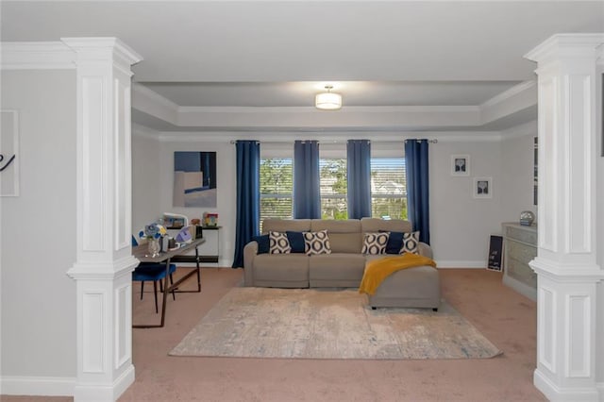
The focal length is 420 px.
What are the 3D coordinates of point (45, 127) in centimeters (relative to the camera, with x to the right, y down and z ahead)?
(-182, -52, 299)

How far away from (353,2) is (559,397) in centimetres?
288

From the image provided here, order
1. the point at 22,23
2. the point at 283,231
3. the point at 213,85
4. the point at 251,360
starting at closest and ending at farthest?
1. the point at 22,23
2. the point at 251,360
3. the point at 213,85
4. the point at 283,231

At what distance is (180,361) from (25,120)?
7.34 feet

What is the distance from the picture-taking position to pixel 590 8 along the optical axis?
7.72 feet

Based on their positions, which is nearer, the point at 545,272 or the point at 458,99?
the point at 545,272

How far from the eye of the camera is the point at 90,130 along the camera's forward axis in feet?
9.41

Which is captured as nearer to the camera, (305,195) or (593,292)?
(593,292)

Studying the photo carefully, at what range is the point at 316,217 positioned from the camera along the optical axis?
7.48m

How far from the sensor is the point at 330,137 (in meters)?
7.56

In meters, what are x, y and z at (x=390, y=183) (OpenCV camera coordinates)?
(1.60, -0.32, 7.60)

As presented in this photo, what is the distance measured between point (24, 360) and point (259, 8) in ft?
9.58

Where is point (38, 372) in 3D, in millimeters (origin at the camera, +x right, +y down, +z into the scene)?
(-1897, 1232, 3023)

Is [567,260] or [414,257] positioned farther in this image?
[414,257]

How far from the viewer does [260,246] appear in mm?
6324

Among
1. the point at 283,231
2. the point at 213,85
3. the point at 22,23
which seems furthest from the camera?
the point at 283,231

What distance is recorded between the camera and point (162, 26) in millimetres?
2600

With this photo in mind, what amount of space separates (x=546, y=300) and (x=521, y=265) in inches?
121

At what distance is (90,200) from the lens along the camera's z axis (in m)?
2.87

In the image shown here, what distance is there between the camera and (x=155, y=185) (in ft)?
24.6

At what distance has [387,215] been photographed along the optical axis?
761 cm

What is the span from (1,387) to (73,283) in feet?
3.03

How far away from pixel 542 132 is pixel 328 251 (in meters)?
3.85
